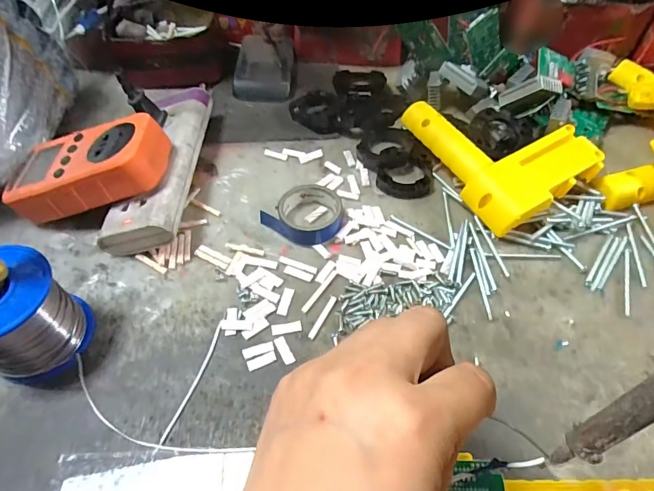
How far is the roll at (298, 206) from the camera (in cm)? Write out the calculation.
Edge pixels: (259, 215), (344, 215)
Actual size ≈ 7.0 cm
Size in the image = 344 − 259 = 85 px
Focal length ≈ 420 px
Depth = focal length × actual size / size in the image = 420 × 7.0 / 85 = 34.6 cm
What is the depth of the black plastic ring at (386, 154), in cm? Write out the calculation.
Edge pixels: (356, 149), (414, 149)
Actual size ≈ 5.5 cm
Size in the image = 414 − 356 = 58 px
Depth = focal length × actual size / size in the image = 420 × 5.5 / 58 = 39.8 cm
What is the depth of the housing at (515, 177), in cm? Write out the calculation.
Edge pixels: (415, 102), (514, 227)
Actual size ≈ 14.4 cm
Size in the image = √((514 − 415)² + (227 − 102)²) = 159 px
Depth = focal length × actual size / size in the image = 420 × 14.4 / 159 = 38.0 cm
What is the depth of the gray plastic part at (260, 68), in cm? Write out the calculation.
Edge pixels: (259, 35), (259, 101)
Actual size ≈ 7.5 cm
Size in the image = 101 − 35 = 66 px
Depth = focal length × actual size / size in the image = 420 × 7.5 / 66 = 47.7 cm
